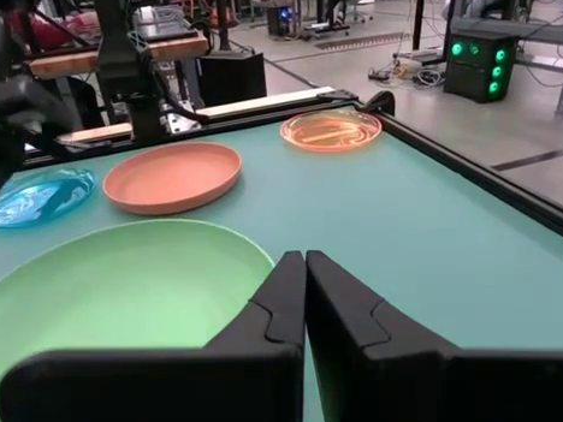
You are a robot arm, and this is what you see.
**Question:** Please verify whether the lens is less than 700 mm from the surface at (543, 261).
**Answer:** yes

**Question:** How far into the scene is the surface at (310, 100), counting from the camera (mm)?
**Answer:** 761 mm

**Question:** How far away does the light green plate at (95, 314) sit from the point where this was shot (mm)?
**Answer:** 316 mm

**Question:** Give me the direct distance from the surface at (130, 148) to the light green plate at (95, 314). Use mm.
**Answer:** 387 mm

**Question:** How far back from the lens is the surface at (130, 148) (mm)?
**Answer:** 639 mm

**Question:** Who is nearer to the camera, the surface at (285, 281) or the surface at (124, 202)?
**Answer:** the surface at (285, 281)

**Question:** Depth of the surface at (73, 137) from the viewer (mm)?
**Answer:** 677 mm

